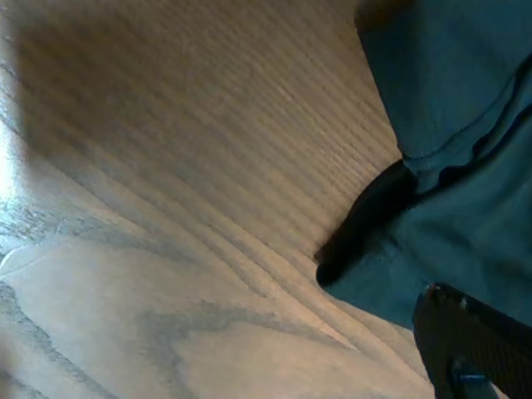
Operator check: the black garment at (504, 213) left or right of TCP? To reach the black garment at (504, 213), the hand has to go right.
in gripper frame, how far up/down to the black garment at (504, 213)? In the gripper's own frame, the vertical correction needed to align with the black garment at (504, 213) is 0.057 metres down.
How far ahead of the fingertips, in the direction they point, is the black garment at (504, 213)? The approach-axis offset between the TCP and the black garment at (504, 213) is 0.119 metres.
